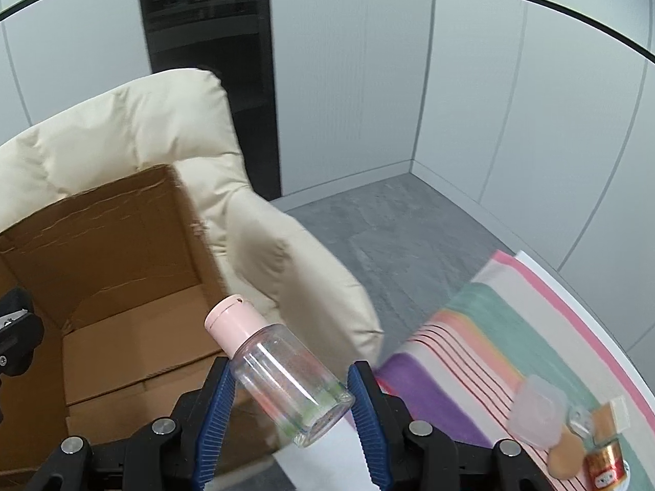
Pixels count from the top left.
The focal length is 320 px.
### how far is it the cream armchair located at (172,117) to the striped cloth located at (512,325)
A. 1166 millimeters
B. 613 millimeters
B

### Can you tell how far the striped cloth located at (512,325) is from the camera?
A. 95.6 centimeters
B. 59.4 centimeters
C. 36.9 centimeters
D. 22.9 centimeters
C

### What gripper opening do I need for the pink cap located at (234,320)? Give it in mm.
19 millimeters

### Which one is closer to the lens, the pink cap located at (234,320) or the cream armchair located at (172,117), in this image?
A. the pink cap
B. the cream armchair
A

